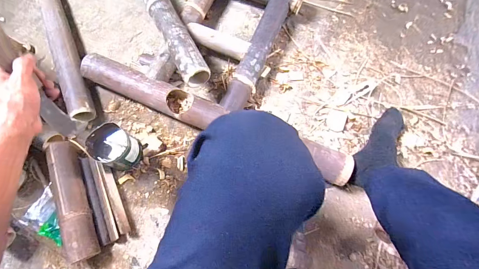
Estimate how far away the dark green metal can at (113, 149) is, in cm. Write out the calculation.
Edges: (91, 131), (137, 164)
True span ≈ 14.9 cm
Span in the image = √((137 - 91)² + (164 - 131)²) = 57 px
Focal length ≈ 250 px
Distance from the camera = focal length × true span / span in the image = 250 × 14.9 / 57 = 65.4 cm
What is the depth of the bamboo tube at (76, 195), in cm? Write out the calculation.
Edges: (56, 141), (84, 260)
True span ≈ 31.1 cm
Span in the image = √((84 - 56)² + (260 - 141)²) = 122 px
Distance from the camera = focal length × true span / span in the image = 250 × 31.1 / 122 = 63.7 cm
